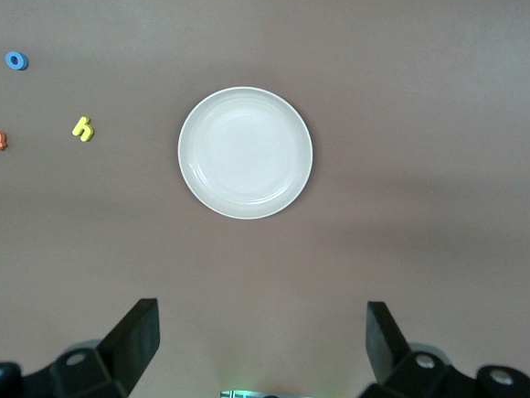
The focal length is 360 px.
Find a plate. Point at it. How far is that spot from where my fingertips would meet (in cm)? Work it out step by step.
Where the fingertips would meet: at (265, 308), depth ≈ 16.4 cm
Plate: at (245, 151), depth ≈ 54.2 cm
Ahead = object depth - fingertip depth = 54.2 - 16.4 = 37.8 cm
Right of the fingertips ≈ -5.6 cm
Down from the fingertips ≈ -10.3 cm
Straight-line distance = sqrt(ahead^2 + right^2 + down^2) = sqrt(37.8^2 + (-5.6)^2 + (-10.3)^2) = 39.6 cm
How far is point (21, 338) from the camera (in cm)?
63.8
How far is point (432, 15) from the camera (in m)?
0.49
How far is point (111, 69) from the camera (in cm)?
51.7
